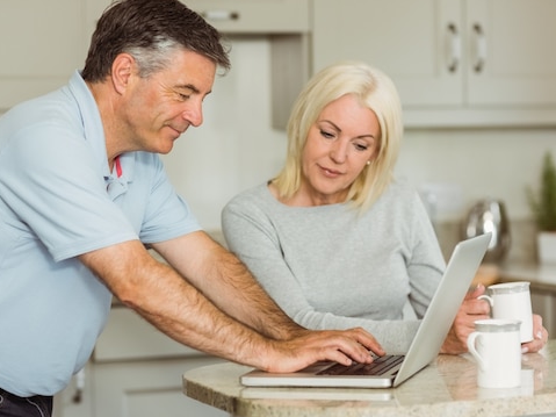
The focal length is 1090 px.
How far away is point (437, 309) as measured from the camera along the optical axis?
165 centimetres

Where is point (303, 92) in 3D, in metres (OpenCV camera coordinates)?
(0.06, -0.26, 2.43)

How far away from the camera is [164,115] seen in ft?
6.15

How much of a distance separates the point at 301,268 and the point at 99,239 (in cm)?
72

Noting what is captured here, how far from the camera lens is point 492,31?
3792 millimetres

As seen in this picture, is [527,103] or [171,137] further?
[527,103]

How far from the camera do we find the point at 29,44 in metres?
3.43

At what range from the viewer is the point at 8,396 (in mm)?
1906

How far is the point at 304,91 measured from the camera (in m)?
2.42

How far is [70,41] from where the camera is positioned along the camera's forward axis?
136 inches

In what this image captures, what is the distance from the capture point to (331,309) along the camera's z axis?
2298 millimetres

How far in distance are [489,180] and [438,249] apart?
181cm

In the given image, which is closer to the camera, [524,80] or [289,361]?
[289,361]

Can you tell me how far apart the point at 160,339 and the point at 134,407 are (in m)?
0.24

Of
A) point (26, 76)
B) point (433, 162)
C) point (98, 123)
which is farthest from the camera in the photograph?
point (433, 162)

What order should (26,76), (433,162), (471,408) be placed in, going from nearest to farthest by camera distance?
(471,408)
(26,76)
(433,162)

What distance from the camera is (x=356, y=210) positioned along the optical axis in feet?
7.97

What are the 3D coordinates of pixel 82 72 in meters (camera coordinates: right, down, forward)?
(-0.35, -0.24, 1.96)

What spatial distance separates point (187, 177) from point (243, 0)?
68cm

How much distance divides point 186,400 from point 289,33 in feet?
4.09

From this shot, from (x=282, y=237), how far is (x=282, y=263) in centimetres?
9

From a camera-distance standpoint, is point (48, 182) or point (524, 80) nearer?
point (48, 182)

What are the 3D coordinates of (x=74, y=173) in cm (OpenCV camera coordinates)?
(-32, -5, 170)
